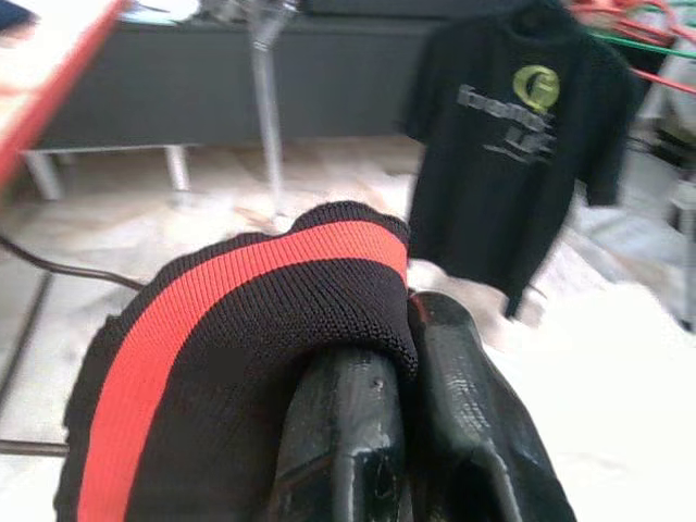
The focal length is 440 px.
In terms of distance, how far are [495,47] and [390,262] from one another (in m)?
0.817

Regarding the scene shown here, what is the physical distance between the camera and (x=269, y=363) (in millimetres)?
71

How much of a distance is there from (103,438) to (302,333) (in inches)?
1.93

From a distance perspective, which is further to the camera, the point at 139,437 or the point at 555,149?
the point at 555,149

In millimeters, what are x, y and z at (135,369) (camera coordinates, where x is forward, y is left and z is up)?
(83, 41, -20)

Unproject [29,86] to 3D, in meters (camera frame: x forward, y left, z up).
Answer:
(0.345, 0.251, 0.136)

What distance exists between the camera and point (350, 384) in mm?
62

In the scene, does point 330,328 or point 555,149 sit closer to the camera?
point 330,328

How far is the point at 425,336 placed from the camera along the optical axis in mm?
76

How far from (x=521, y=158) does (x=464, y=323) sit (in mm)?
816

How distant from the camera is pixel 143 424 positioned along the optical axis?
8.3cm

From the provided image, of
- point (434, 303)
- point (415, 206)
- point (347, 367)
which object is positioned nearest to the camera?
point (347, 367)

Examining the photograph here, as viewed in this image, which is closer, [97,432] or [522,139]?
[97,432]

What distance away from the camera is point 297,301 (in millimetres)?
70

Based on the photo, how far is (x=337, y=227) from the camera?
8.0 cm

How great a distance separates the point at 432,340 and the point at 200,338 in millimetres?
39

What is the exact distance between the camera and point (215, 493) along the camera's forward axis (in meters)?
0.078

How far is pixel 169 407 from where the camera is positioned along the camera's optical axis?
8.0 cm

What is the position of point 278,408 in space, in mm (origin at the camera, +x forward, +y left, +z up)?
(74, 12, -25)

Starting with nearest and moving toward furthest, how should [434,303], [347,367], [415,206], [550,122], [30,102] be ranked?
[347,367] < [434,303] < [30,102] < [550,122] < [415,206]

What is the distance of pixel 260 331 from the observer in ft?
0.232

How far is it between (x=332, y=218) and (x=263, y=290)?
0.062ft
